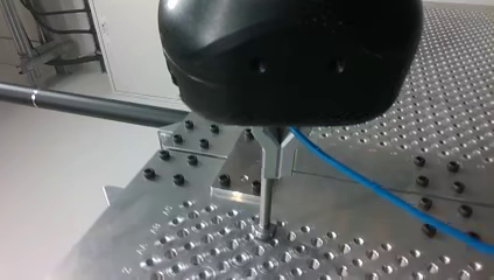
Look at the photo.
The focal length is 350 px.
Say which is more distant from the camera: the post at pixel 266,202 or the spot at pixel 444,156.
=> spot at pixel 444,156
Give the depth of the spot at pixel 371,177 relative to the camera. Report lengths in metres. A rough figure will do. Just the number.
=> 0.33
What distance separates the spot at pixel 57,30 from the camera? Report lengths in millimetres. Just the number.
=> 1929
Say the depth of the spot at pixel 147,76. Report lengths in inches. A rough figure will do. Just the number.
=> 70
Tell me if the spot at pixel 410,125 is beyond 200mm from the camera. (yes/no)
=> yes
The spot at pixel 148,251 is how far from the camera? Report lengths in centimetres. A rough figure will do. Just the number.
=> 26
